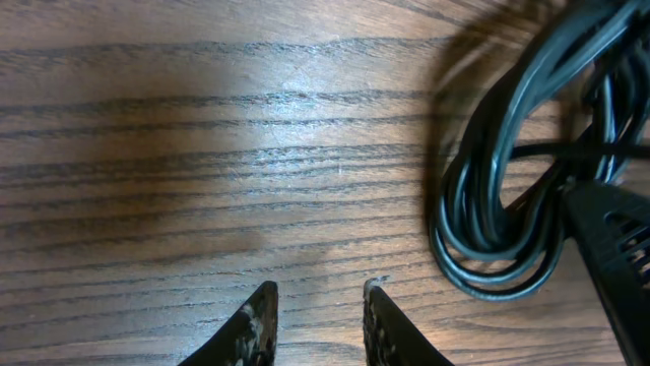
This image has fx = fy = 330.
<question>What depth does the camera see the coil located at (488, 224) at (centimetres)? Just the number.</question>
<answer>12.4</answer>
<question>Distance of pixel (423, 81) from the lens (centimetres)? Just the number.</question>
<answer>12.3</answer>
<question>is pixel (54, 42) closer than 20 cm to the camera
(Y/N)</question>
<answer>Y</answer>
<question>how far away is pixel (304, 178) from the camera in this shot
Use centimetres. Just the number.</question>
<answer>11.5</answer>
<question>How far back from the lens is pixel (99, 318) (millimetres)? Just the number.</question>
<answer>101</answer>
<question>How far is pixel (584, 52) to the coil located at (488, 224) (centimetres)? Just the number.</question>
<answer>7.2</answer>
